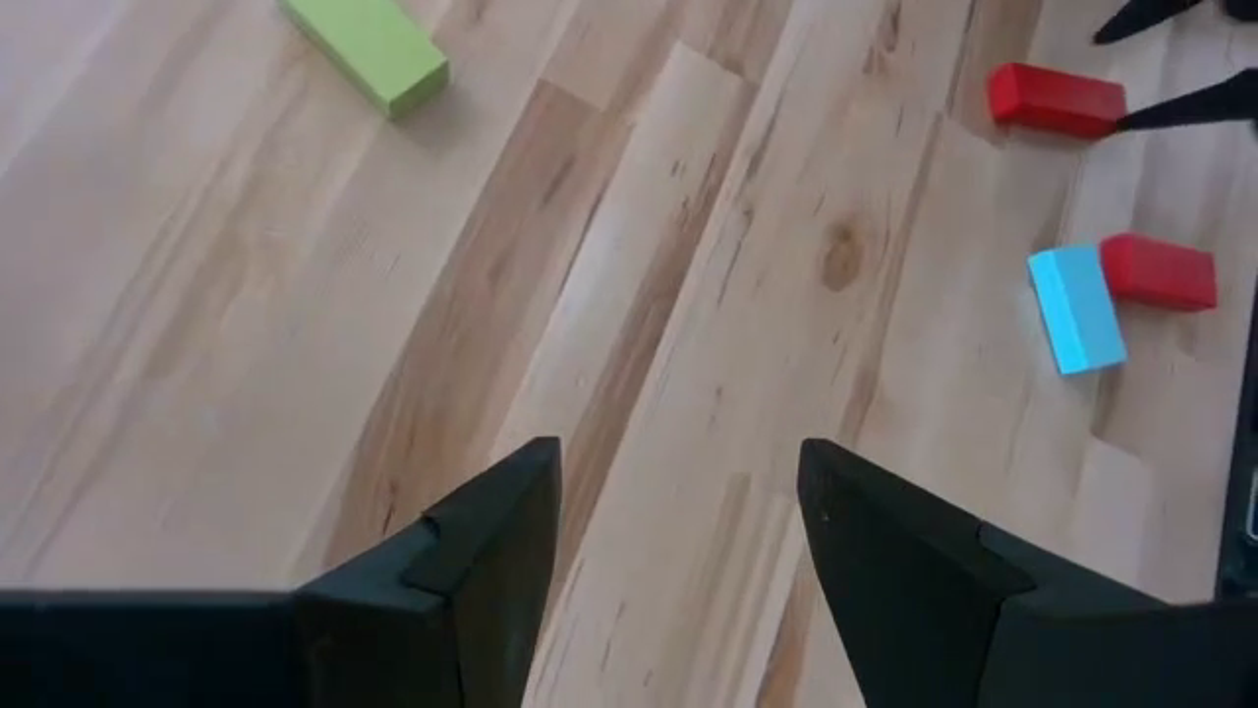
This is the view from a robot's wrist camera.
Operator: Is the teal block seen at (1068, 276) too wide for a parallel gripper with a 6.5 cm stroke? (yes/no)
Robot: No
Operator: Image-space vertical direction needed to move the yellow-green block seen at (382, 50) onto the teal block seen at (1068, 276): up or down?
Robot: down
Operator: Which way in the image, up or down, should the robot move the red block seen at (1042, 99) to put it at the teal block seen at (1068, 276)?
Robot: down
Operator: Horizontal position check: is the red block seen at (1042, 99) right or left of the yellow-green block seen at (382, 50) in the image?
Robot: right
